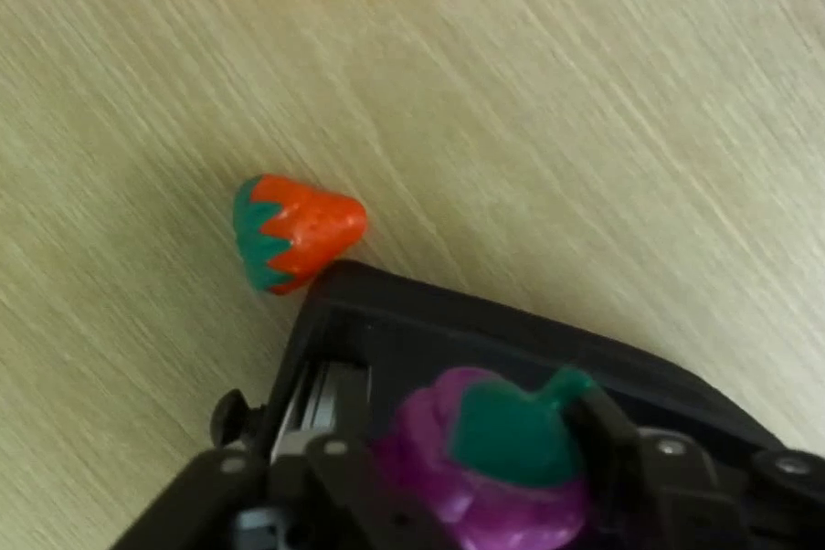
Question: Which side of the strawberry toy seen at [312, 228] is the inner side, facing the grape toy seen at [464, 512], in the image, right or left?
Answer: right

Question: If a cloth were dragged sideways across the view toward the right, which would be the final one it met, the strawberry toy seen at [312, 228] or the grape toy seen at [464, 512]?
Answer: the grape toy

